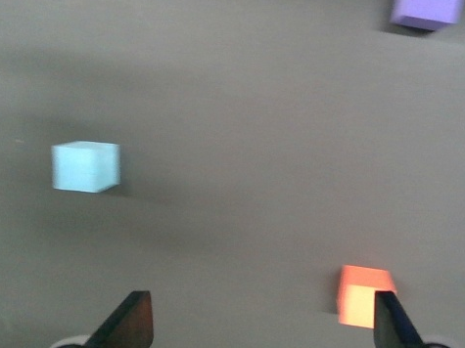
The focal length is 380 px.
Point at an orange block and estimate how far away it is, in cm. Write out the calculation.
Position in the image: (361, 282)
Edges: (362, 327), (370, 268)
Span in the image = √((370 − 362)² + (327 − 268)²) = 60 px
True span ≈ 8.5 cm
Depth = focal length × true span ÷ span in the image = 380 × 8.5 ÷ 60 = 53.8 cm
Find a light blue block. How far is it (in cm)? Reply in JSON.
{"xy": [85, 166], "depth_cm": 52.4}
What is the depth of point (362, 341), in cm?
60.5
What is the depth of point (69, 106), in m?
0.569
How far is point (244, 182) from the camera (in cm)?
56.9
